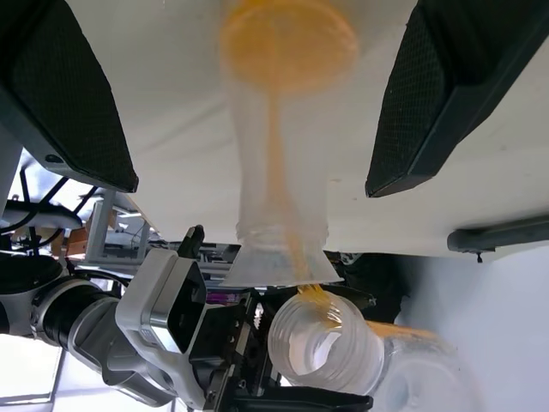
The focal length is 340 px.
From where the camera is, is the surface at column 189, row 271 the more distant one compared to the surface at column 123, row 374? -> No
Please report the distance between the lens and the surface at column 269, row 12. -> Approx. 18.6 centimeters
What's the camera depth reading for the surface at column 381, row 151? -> Approx. 8.7 centimeters
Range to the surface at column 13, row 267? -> Approx. 32.5 centimeters
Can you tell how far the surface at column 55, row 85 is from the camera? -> Approx. 6.6 centimeters
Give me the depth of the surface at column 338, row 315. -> Approx. 18.3 centimeters
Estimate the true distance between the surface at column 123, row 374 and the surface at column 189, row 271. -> Approx. 13.8 centimeters
